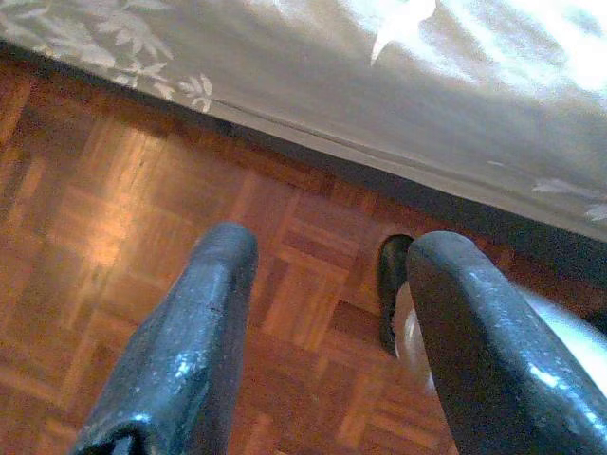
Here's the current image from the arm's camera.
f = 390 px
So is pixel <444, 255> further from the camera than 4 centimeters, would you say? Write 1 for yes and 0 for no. 1
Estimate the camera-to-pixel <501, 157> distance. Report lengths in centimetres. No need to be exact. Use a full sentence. Pixel <501, 157> has a depth from the camera of 31 centimeters.
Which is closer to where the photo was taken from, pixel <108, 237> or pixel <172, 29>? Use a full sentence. Comparing how far pixel <108, 237> and pixel <172, 29> are from the camera, the nearer is pixel <172, 29>.
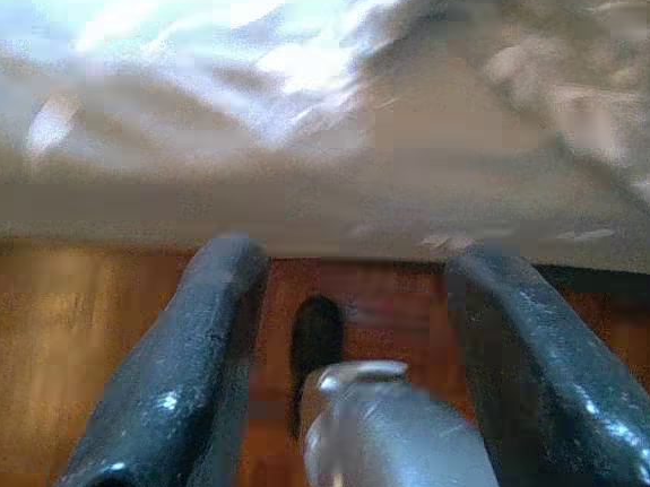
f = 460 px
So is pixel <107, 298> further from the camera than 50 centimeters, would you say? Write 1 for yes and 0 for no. 1
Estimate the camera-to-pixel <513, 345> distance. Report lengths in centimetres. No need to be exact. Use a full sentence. Pixel <513, 345> has a depth from the camera of 7 centimeters.
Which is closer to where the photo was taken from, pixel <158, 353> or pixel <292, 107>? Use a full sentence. Comparing how far pixel <158, 353> and pixel <292, 107> are from the camera, the nearer is pixel <158, 353>.
